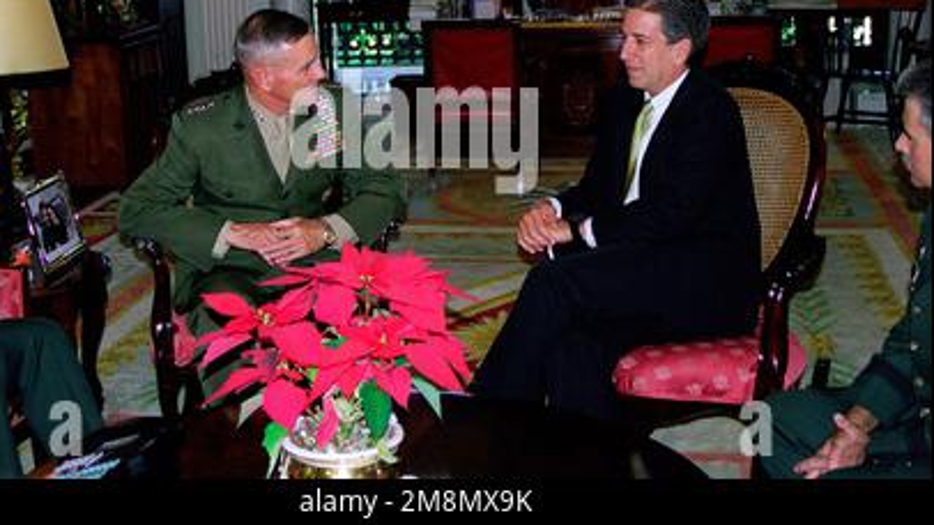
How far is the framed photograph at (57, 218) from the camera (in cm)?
403.9
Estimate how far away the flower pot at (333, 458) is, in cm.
239.9
